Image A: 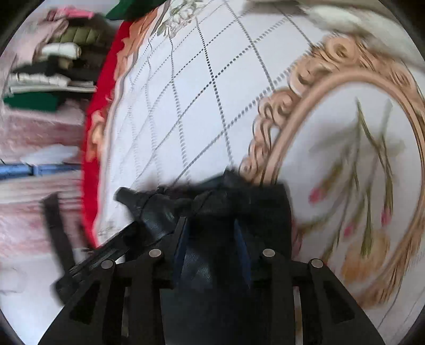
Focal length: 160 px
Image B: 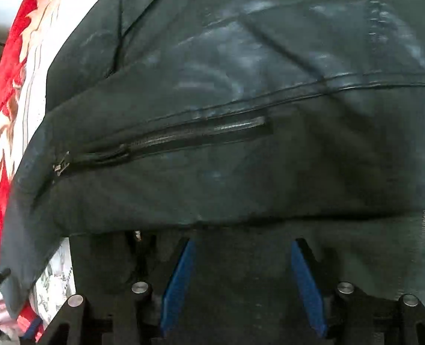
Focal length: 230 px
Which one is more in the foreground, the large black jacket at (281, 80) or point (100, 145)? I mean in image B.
the large black jacket at (281, 80)

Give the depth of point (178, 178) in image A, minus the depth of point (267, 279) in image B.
28 millimetres

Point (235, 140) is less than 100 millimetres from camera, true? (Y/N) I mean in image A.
N

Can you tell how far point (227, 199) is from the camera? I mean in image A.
about 115 millimetres

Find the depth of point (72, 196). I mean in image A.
about 1427 millimetres

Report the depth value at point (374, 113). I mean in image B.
about 118 millimetres

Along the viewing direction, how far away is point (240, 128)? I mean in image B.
about 144 millimetres

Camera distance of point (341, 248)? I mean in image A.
about 84 millimetres

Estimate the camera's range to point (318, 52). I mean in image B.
about 127 millimetres

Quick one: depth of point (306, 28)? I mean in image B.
about 129 millimetres

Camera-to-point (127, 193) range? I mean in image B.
about 171 millimetres

